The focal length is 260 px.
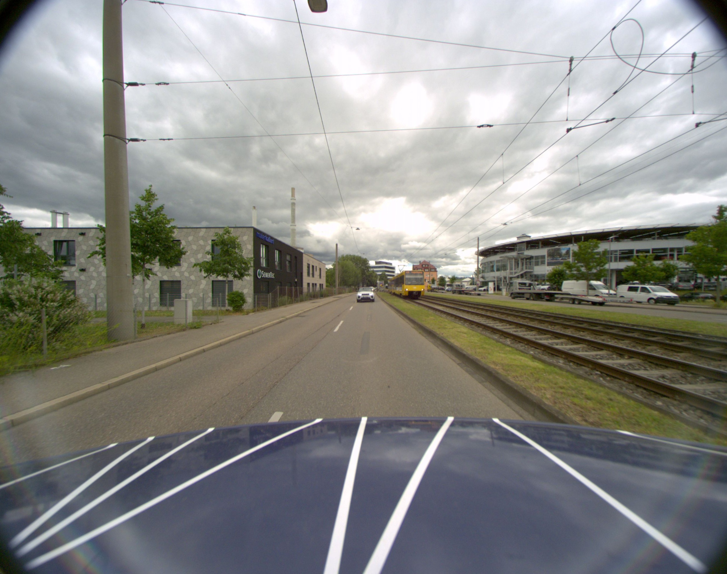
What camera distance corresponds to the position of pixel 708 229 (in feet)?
64.3

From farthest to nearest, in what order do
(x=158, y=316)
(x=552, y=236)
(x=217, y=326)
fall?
(x=552, y=236) → (x=158, y=316) → (x=217, y=326)

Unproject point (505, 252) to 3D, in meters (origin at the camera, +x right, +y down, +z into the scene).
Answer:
(33.54, -8.77, 60.70)

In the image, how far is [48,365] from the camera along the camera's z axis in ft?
16.8

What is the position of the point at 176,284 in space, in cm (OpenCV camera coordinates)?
(-1781, -46, 2416)

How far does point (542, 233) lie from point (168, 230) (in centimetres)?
6728

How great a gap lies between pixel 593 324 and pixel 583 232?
2389 inches

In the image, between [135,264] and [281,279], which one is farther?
[281,279]

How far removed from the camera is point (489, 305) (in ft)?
62.2

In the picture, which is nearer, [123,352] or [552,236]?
[123,352]

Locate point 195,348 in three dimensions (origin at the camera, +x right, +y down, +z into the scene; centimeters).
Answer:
(-466, 161, 703)

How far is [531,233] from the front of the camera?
6242 cm

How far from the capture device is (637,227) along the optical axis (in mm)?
50785

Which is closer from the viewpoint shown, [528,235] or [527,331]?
[527,331]

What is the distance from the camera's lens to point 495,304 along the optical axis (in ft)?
64.0

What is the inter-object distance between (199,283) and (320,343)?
70.9 ft

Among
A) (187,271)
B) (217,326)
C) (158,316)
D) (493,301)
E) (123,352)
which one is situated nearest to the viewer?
(123,352)

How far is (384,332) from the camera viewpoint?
29.0 feet

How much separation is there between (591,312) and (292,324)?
14333mm

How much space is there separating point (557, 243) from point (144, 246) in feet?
229

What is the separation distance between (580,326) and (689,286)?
50.5m

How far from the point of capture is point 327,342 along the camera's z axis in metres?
7.89

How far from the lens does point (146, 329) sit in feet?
34.0
